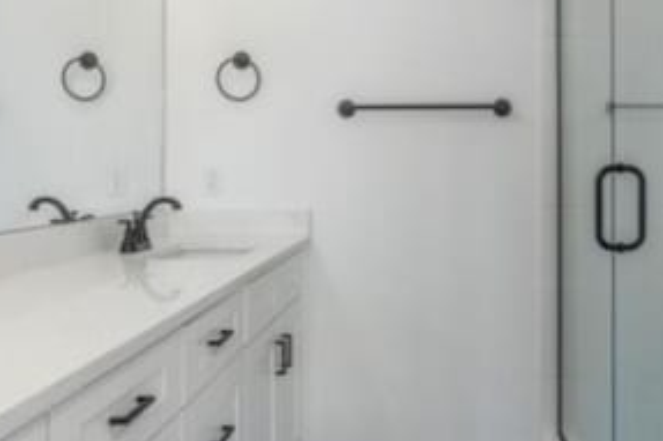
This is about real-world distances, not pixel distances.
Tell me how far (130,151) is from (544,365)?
1.68m

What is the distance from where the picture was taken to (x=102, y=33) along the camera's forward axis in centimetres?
219

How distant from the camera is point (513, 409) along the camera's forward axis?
8.04ft

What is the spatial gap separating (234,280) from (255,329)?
339 millimetres

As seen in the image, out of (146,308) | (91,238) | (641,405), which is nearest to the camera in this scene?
(146,308)

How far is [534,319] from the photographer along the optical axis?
2.41 m

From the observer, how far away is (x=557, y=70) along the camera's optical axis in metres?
2.30

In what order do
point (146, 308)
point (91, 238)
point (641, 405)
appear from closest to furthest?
point (146, 308), point (641, 405), point (91, 238)

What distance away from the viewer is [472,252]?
7.98 feet

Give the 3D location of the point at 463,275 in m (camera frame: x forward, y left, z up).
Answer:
(2.44, -0.51, -0.20)

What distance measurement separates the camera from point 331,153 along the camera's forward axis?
2476 millimetres

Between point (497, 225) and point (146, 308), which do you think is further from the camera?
point (497, 225)

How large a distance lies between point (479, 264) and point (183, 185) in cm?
116

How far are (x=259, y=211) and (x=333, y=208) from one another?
0.28 m

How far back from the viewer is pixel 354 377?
2.53 m

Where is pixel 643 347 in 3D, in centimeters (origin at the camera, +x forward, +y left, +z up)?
(158, -79, -32)

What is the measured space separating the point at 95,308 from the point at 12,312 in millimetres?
150

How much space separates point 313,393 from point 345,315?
318 mm

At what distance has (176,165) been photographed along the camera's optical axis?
8.41 ft

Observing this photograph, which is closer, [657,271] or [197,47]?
[657,271]

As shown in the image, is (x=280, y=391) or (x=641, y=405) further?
(x=280, y=391)

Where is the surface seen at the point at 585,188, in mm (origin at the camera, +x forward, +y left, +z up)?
(2048, -842, 107)

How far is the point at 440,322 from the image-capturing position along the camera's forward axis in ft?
8.10
